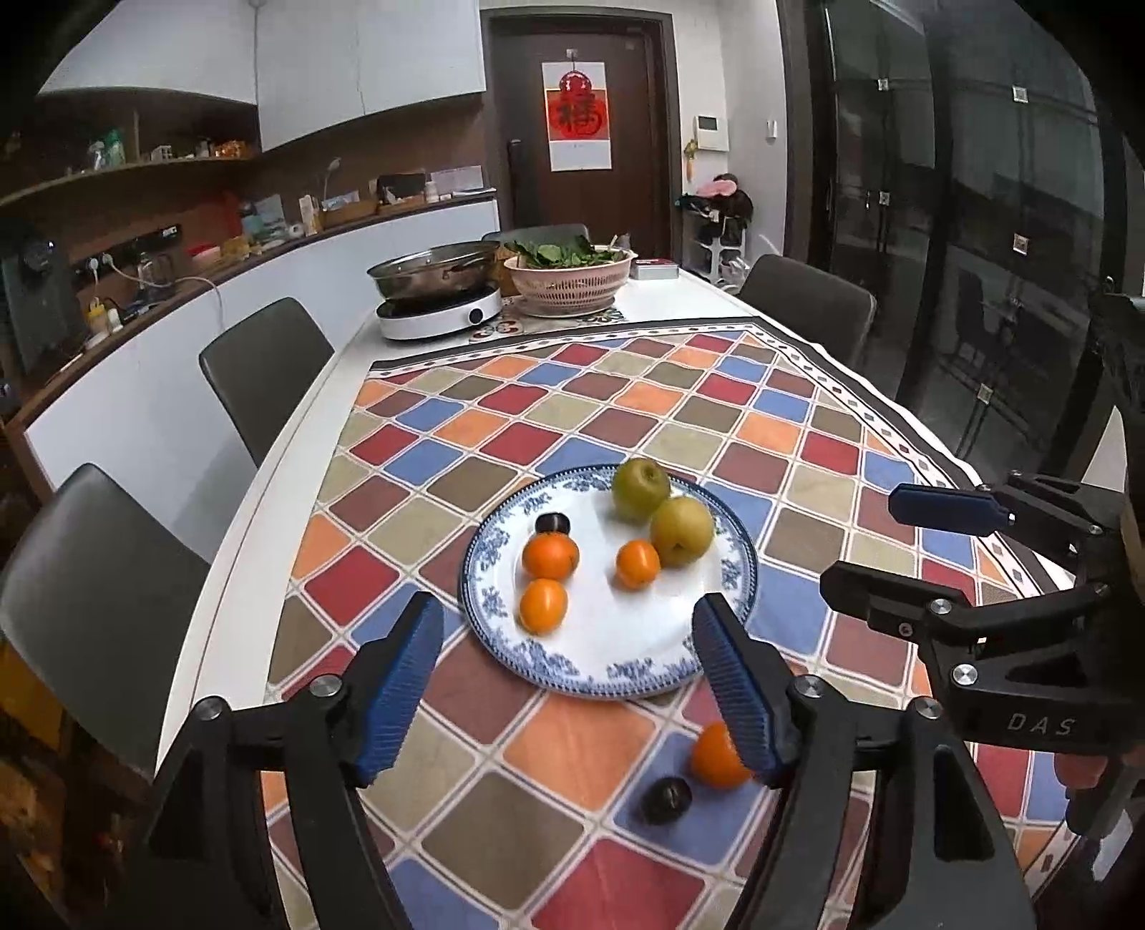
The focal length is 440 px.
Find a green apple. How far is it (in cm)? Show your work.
Location: (681, 531)
Edges: (667, 500), (696, 559)
Size in pixels = √((696 - 667)² + (559 - 500)²) = 66 px
Actual size ≈ 4.7 cm
Depth = focal length · actual size / size in pixels = 440 · 4.7 / 66 = 31.3 cm
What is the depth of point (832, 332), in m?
0.662
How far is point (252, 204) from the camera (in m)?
1.411
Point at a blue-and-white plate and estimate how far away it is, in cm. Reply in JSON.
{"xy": [617, 644], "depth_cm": 27.1}
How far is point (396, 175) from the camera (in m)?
1.561
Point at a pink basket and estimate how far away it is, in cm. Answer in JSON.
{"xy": [554, 292], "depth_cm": 71.8}
